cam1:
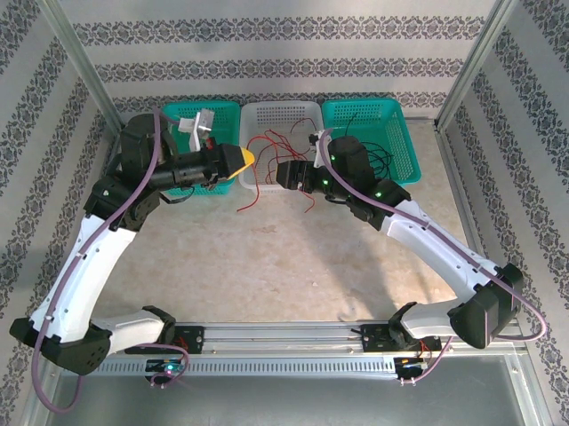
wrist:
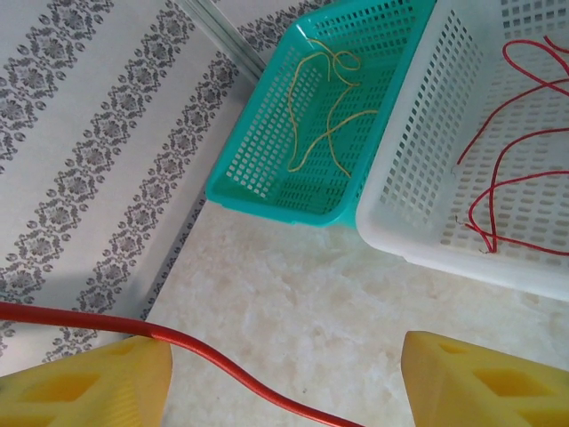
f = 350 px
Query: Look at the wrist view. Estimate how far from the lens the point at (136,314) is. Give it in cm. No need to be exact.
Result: 73 centimetres.
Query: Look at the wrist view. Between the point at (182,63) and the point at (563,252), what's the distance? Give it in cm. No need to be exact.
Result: 70 centimetres.
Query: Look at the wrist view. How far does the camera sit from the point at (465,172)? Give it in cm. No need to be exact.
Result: 39 centimetres.
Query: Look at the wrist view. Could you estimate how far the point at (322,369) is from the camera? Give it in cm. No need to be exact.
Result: 40 centimetres.
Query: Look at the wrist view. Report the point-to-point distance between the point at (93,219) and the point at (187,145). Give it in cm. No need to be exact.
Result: 24 centimetres.
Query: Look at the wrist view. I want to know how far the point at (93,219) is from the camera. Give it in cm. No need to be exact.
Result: 64 centimetres.
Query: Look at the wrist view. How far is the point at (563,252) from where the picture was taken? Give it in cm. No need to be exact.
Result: 30 centimetres.
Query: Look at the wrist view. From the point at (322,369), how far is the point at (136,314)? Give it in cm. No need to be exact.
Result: 48 centimetres.
